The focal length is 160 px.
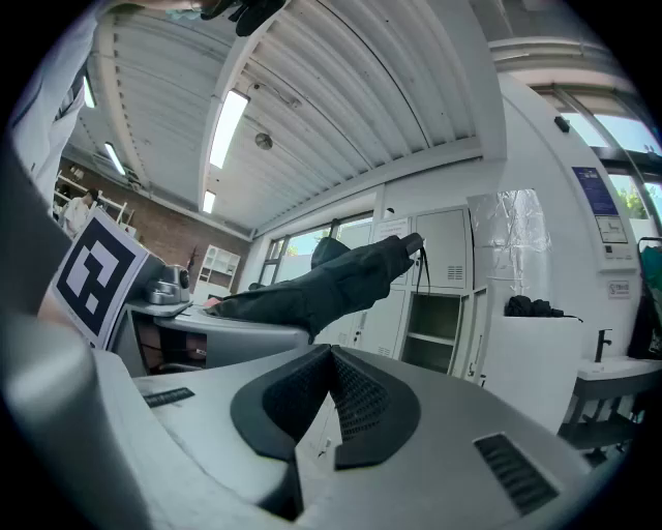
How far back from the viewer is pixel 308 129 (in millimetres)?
1419

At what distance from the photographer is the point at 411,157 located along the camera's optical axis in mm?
1411

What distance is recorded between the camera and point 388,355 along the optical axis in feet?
2.269

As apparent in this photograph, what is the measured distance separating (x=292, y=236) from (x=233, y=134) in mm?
2655

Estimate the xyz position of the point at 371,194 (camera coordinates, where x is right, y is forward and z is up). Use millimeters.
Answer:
(503, 1821, 859)

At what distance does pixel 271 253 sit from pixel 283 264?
1031 millimetres

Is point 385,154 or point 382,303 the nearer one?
point 382,303

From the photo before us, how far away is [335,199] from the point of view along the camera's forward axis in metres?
2.260

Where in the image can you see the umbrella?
(322, 289)

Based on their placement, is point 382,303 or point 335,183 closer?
point 382,303

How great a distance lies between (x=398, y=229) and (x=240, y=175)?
9.306 ft

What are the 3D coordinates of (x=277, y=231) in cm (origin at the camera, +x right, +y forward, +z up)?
(-134.2, 374.2, 79.1)

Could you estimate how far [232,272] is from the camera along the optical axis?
430.3 centimetres

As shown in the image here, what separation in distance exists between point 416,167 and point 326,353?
188.5 cm

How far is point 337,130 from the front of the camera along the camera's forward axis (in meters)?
1.395

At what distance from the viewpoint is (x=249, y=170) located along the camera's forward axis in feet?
7.210

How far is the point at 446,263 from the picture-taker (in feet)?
2.127

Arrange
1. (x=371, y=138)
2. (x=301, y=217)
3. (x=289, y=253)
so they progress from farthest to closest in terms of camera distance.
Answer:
1. (x=289, y=253)
2. (x=301, y=217)
3. (x=371, y=138)
